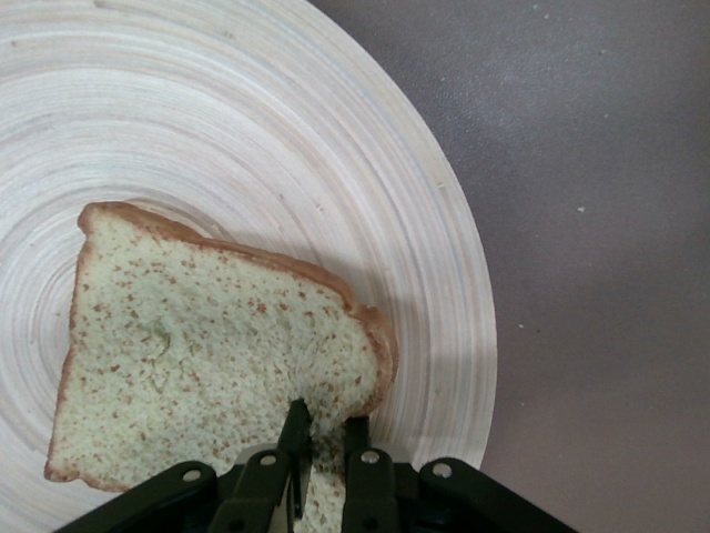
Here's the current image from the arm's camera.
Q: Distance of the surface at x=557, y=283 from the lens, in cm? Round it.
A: 18 centimetres from the camera.
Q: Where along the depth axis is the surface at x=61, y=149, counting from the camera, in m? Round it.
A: Around 0.15 metres.
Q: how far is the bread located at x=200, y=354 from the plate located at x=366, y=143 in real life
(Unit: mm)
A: Estimated: 94 millimetres.
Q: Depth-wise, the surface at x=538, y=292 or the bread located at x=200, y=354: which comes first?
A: The bread located at x=200, y=354 is closest.
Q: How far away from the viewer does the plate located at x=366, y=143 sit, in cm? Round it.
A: 15 centimetres or so.
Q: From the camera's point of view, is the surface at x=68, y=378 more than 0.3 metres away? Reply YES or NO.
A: NO
